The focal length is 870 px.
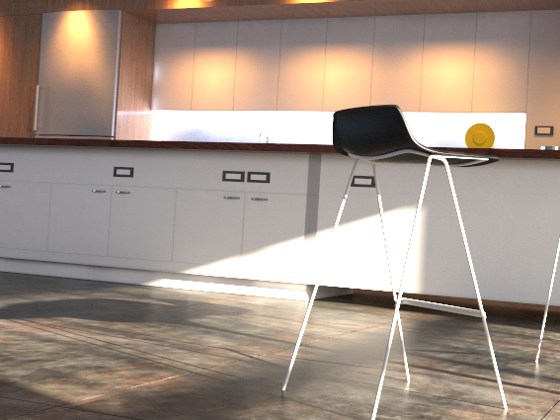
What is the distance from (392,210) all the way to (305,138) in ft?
11.7

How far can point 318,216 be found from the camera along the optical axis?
17.7 feet

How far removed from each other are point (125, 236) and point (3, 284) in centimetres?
85

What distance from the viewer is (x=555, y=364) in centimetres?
332

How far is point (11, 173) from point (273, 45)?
3.10 meters

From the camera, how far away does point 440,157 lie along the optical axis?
2.37 meters

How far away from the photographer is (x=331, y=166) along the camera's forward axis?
5.36 metres

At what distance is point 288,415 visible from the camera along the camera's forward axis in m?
2.26

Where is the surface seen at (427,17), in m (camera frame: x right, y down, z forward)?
(1.34, -1.75, 7.88)

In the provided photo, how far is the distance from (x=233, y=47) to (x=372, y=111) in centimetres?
657

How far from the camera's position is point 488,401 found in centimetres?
254

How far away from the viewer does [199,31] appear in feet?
29.4

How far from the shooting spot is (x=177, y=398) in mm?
2410

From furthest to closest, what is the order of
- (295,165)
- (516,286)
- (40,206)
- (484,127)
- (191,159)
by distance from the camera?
1. (484,127)
2. (40,206)
3. (191,159)
4. (295,165)
5. (516,286)

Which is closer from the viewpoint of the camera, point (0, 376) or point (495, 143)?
point (0, 376)

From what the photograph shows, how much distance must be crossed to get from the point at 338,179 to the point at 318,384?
2.75 meters

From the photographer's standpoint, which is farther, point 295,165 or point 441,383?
point 295,165

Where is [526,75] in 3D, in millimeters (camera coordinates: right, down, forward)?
(2144, -1169, 7450)

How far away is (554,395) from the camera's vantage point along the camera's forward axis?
8.76 feet

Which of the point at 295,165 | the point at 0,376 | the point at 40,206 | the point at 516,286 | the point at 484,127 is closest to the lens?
the point at 0,376

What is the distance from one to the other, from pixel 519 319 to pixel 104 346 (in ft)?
8.57

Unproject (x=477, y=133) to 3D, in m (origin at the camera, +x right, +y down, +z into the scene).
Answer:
(1.69, -0.65, 7.39)
